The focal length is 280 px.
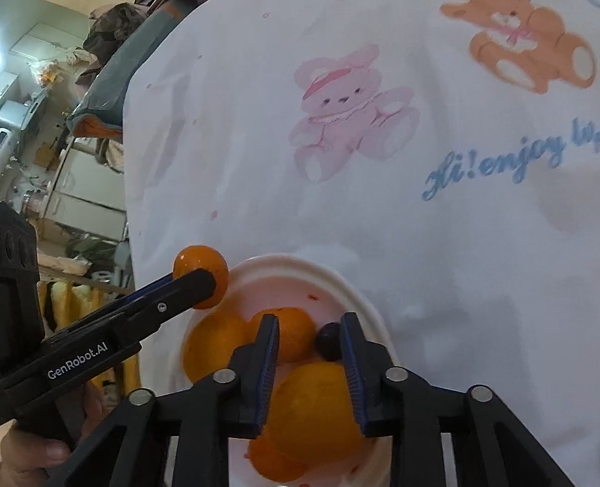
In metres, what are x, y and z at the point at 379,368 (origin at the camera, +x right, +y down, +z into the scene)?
(0.025, 0.039, 0.080)

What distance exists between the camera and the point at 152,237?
321 millimetres

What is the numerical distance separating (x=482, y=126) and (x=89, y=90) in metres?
0.571

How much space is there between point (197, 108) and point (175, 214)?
0.178 meters

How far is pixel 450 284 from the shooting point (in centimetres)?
13.0

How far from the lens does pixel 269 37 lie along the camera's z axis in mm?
300

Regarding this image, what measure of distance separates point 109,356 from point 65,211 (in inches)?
97.61

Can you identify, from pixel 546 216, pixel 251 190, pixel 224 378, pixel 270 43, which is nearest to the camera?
pixel 224 378

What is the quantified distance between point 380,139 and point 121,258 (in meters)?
1.966

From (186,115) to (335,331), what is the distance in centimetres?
38.6

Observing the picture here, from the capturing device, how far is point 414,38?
0.577ft

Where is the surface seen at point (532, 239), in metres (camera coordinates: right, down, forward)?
(0.113, -0.003, 0.104)

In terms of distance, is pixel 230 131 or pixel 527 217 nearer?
pixel 527 217

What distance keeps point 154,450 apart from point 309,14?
1.364 feet

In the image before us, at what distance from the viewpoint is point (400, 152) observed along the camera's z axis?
169 mm

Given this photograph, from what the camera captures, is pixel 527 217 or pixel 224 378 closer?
pixel 224 378

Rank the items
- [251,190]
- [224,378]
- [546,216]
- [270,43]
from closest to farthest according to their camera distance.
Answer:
[224,378] → [546,216] → [251,190] → [270,43]

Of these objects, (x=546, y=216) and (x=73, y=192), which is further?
(x=73, y=192)

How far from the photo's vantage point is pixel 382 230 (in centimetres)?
16.7

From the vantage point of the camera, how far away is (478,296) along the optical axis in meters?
0.117

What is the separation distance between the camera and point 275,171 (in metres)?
0.240

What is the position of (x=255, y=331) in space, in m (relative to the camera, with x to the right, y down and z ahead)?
(-0.029, 0.056, 0.174)

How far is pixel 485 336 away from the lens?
0.361ft
